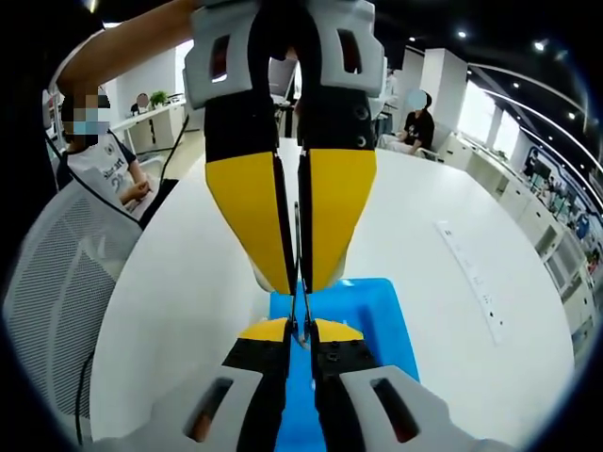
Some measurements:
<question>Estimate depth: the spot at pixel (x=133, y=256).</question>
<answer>The z-distance from the camera to the spot at pixel (x=133, y=256) is 22.8 centimeters.</answer>
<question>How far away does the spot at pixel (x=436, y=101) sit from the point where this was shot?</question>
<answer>The distance from the camera to the spot at pixel (x=436, y=101) is 260.6 centimeters.</answer>
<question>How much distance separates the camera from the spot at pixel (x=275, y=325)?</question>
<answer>Relative to the camera, the spot at pixel (x=275, y=325) sits at a depth of 9.4 centimeters.</answer>
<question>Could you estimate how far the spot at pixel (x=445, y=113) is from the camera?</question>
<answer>The spot at pixel (x=445, y=113) lies at roughly 274.2 centimeters from the camera.</answer>
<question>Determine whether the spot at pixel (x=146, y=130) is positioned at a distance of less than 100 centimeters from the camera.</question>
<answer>No.</answer>
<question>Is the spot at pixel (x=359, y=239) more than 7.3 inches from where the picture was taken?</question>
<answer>Yes.</answer>
